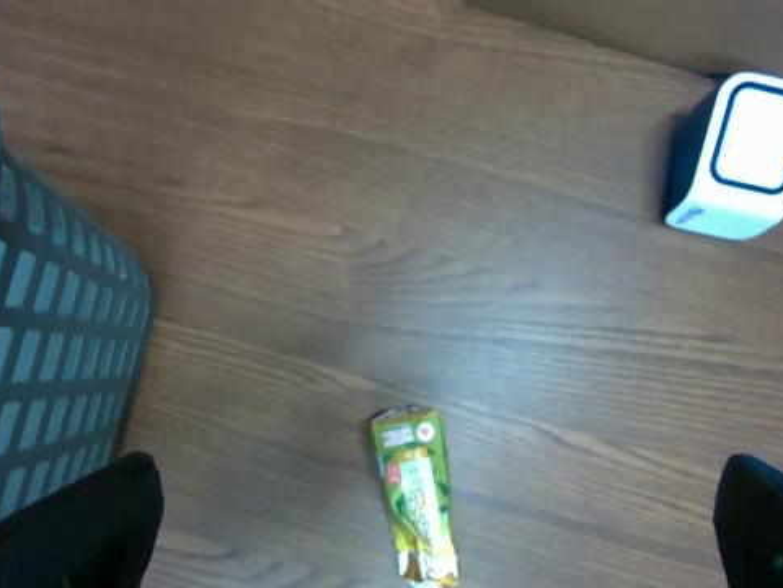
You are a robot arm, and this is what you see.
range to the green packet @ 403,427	41.7 centimetres
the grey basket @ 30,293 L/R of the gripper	left
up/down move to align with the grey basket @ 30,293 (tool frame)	3.7 centimetres down
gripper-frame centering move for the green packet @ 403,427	2.1 centimetres to the left / 20.4 centimetres down
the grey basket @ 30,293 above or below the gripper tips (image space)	above
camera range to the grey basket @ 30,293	25.2 centimetres
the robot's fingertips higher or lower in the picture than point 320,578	higher
